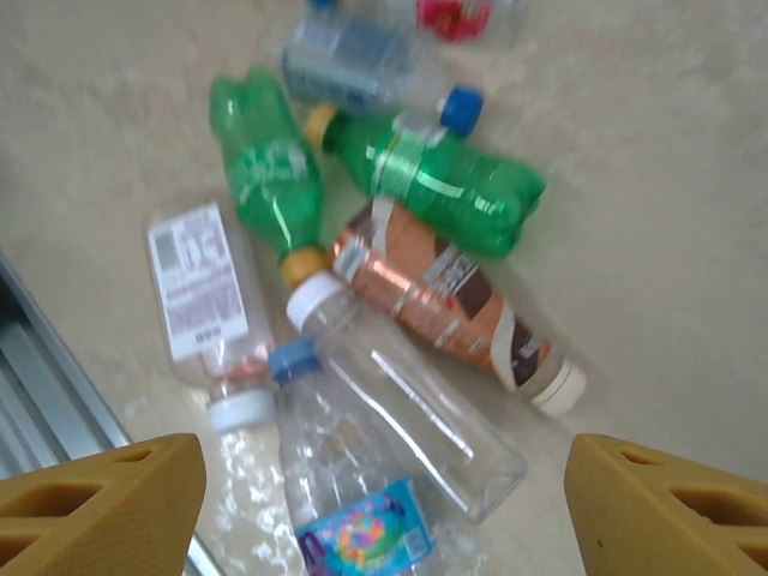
Q1. If the blue cap near <462, 108> is to end up where the white cap near <324, 285> is now, must it go left or right in the camera view?
A1. Left.

Q2. As the camera sees it, on which side, left or right, is the white cap near <324, 285> free to be touched without a sideways swipe also catching the blue cap near <462, 108>?
A2. Left.

